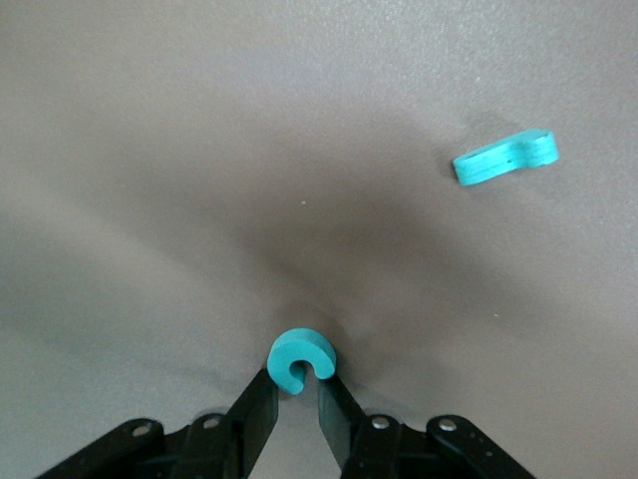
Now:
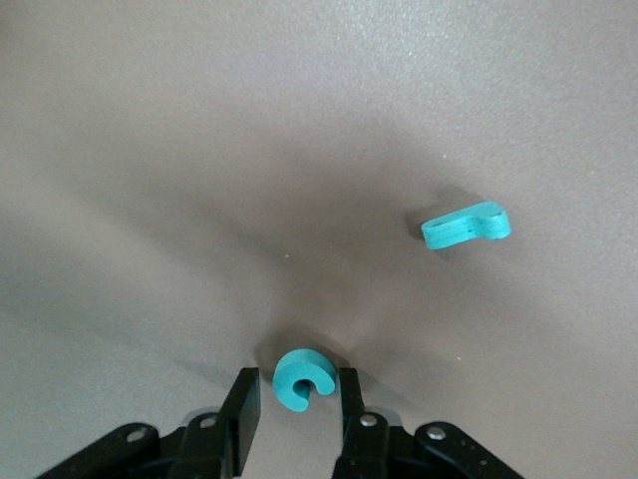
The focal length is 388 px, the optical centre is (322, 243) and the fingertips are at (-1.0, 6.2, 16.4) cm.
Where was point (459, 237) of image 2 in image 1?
[497, 169]
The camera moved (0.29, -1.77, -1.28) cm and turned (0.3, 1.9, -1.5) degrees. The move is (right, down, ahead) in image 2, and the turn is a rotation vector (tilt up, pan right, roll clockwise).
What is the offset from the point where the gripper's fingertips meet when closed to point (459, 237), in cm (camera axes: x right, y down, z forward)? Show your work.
In image 1: (497, 169)
Lens distortion: small
With the camera's turn undone = (497, 169) rotated by (-0.3, -1.9, 1.5) degrees = (483, 177)
Shift in y = 177 - 237 = -60 px
Pixels from centre = 177 - 243 = -66 px
Depth = (focal length * move down - pixels from centre * move ahead) / shift = (388 * (-1.77) - (-66) * (-1.28)) / (-60) = (-686.76 - 84.48) / (-60) = -771.24 / (-60) = 12.9 cm
Right of the camera = (x - centre x) * depth / focal length = (459 - 322) * 12.9 / 388 = 4.6 cm
Down from the camera = (y - centre y) * depth / focal length = (237 - 243) * 12.9 / 388 = -0.2 cm
From the fingertips = (right, down, depth) - fingertips = (4.6, -0.2, 12.9) - (-1.0, 6.2, 16.4) = (5.6, -6.4, -3.5) cm
If I closed now, would that point be between the fingertips? no
